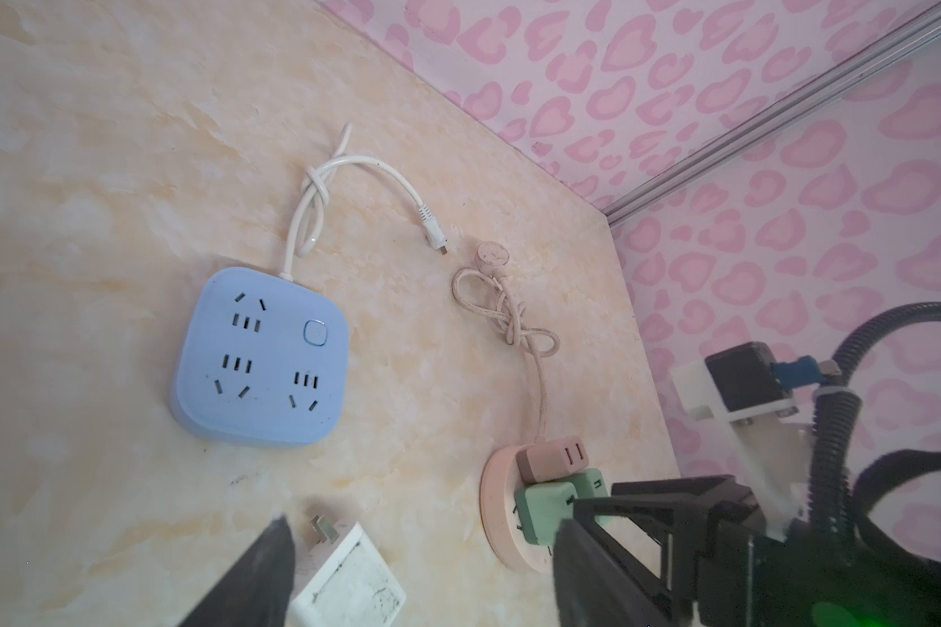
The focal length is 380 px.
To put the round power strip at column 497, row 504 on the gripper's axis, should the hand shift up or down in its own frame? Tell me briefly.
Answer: Move the gripper down.
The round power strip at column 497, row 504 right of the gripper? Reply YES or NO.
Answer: YES.
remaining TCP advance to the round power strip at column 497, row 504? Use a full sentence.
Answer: The fingertips would draw even with the round power strip at column 497, row 504 after a forward move of 6.3 in.
